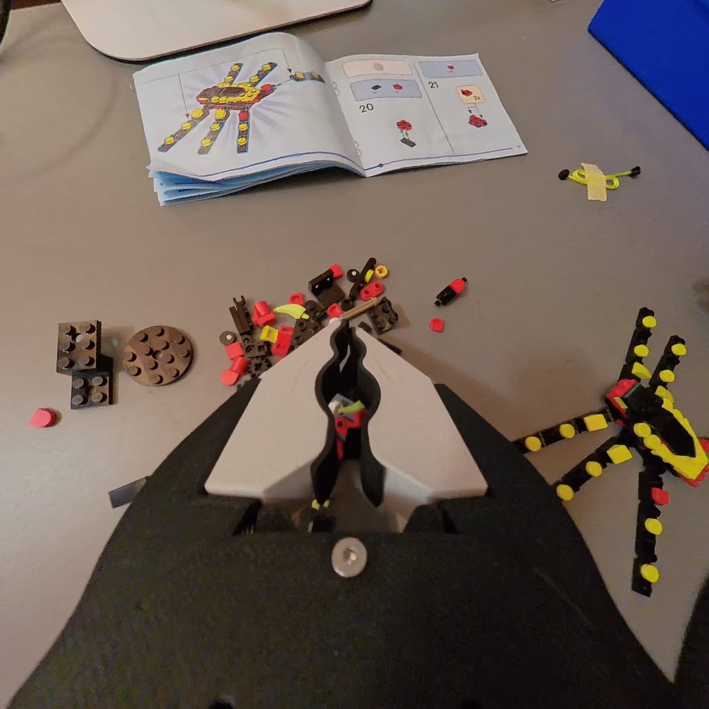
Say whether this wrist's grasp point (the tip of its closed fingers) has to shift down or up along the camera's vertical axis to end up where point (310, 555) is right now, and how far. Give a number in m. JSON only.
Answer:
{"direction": "down", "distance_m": 0.048}

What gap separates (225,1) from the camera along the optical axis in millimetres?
218

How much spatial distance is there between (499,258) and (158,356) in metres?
0.22

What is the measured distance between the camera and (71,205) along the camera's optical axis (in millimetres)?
168

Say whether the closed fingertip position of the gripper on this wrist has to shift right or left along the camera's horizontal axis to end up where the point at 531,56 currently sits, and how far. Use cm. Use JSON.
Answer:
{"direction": "right", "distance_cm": 15.6}

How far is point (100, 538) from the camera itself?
13.3 cm

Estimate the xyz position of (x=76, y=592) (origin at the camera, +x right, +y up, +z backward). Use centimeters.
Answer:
(-11.9, -10.2, -12.7)

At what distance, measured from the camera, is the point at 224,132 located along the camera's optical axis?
0.18 meters

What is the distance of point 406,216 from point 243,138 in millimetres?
110

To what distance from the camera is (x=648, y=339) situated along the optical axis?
0.21 metres

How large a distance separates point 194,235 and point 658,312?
0.32m

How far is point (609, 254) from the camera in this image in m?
0.22

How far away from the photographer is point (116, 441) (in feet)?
0.47

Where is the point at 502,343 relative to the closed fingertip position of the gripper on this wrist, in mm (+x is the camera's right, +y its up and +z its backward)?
(94, -8, -37)

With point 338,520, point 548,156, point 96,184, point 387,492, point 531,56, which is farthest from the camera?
point 531,56

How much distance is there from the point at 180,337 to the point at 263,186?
11.0 cm

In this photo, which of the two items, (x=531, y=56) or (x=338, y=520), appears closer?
(x=338, y=520)

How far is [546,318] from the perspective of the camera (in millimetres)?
199

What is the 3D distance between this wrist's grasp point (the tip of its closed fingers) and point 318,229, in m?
0.08

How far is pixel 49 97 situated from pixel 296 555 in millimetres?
292

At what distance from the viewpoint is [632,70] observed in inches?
10.87

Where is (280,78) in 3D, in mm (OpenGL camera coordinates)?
(-47, 176, -189)

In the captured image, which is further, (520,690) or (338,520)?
(338,520)

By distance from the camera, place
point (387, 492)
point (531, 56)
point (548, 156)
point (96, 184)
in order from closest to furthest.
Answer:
1. point (387, 492)
2. point (96, 184)
3. point (548, 156)
4. point (531, 56)

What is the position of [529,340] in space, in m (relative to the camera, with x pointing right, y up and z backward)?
(0.114, 0.009, -0.193)

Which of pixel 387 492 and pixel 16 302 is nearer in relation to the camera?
pixel 387 492

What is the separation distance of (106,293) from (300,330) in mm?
105
